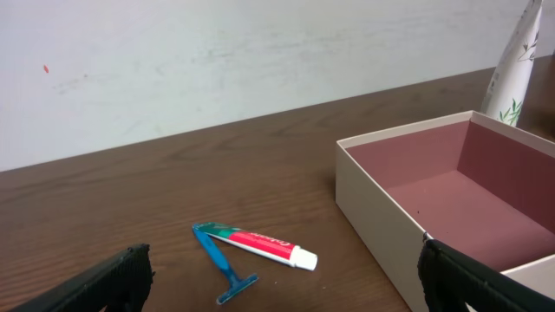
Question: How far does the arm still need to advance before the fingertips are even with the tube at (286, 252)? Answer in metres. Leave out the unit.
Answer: 0.14

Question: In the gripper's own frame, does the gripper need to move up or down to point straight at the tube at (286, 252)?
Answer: down

